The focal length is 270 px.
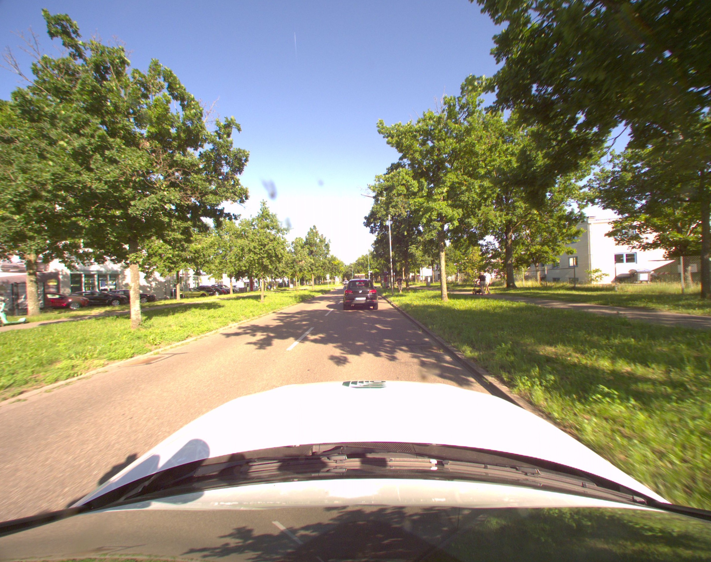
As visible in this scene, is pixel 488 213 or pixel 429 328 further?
pixel 488 213

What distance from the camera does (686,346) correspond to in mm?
4415

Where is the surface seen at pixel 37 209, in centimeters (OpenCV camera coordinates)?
(-1019, -217, 839)

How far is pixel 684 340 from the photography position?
4.74 metres

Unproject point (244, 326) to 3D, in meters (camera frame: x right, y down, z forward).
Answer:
(-4.54, 1.80, 10.41)

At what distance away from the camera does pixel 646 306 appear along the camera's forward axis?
29.4 ft

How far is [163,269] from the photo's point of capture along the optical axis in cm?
2447

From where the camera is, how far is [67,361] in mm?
5841

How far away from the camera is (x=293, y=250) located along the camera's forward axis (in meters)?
33.6

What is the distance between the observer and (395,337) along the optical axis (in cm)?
720

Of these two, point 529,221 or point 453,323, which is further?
point 529,221

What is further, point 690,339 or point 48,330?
point 48,330

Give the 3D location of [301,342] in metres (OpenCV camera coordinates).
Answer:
(-1.48, 1.58, 6.72)

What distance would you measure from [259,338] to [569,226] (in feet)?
73.2

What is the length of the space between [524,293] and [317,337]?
48.2 ft

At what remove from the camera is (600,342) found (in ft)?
17.0

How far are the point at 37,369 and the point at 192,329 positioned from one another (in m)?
4.03

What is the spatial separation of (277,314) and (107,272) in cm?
2696

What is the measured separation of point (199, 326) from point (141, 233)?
375cm

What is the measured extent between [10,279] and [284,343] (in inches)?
1205

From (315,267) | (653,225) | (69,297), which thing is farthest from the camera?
(315,267)

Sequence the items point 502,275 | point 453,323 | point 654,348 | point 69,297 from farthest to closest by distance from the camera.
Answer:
point 502,275 → point 69,297 → point 453,323 → point 654,348

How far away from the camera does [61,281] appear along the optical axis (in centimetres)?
2480
